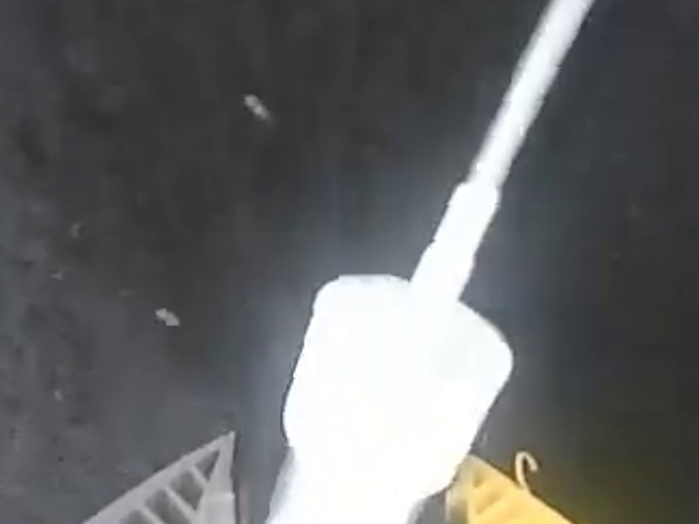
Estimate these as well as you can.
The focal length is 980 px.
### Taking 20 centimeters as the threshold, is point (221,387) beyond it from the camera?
No

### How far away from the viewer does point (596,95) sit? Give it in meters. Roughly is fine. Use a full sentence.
The estimated depth of point (596,95) from the camera is 0.12 meters.

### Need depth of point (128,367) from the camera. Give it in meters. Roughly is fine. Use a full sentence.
In this image, the depth of point (128,367) is roughly 0.13 meters.

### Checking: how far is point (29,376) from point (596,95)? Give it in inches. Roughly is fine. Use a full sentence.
Going straight from point (29,376) to point (596,95) covers 3 inches.

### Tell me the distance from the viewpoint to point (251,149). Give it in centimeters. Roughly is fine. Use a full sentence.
The z-distance from the camera to point (251,149) is 12 centimeters.

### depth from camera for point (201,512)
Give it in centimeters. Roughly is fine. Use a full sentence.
Seen from the camera, point (201,512) lies at a depth of 11 centimeters.

